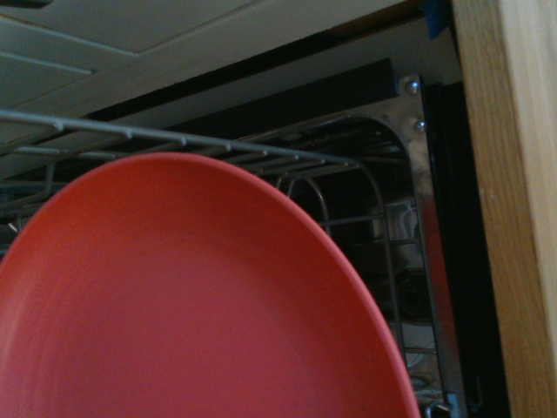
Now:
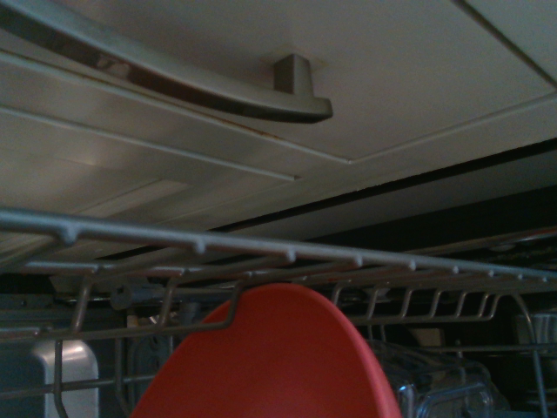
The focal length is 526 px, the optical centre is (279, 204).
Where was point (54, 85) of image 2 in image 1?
out of view
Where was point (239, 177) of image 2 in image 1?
[33, 70]
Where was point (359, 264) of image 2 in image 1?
[58, 128]
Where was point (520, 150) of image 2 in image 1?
[294, 46]
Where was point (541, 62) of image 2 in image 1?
out of view
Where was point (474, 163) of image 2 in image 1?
[261, 59]
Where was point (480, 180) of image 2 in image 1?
[269, 75]
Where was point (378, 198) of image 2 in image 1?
[190, 95]
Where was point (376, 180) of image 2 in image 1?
[178, 76]
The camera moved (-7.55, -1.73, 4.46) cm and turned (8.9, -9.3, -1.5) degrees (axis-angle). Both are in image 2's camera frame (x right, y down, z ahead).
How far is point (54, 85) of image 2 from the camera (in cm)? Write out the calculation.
Same point in image 1: out of view, so can't triangulate
Depth by eye ≈ 20.7 cm
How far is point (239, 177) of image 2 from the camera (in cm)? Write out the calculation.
Same point in image 1: (33, 70)
Lens distortion: small
Corrected for the turn = (33, 70) rotated by (-8.9, 9.3, 1.5) degrees = (138, 155)
Disparity in x = 138 - 239 = -101 px
Pixels from centre = 138 - 279 = -141 px
Depth = (focal length × move right - pixels from centre × move ahead) / disparity = (526 × (-7.55) - (-141) × 4.46) / (-101) = (-3971.3 - (-628.86)) / (-101) = -3342.44 / (-101) = 33.1 cm
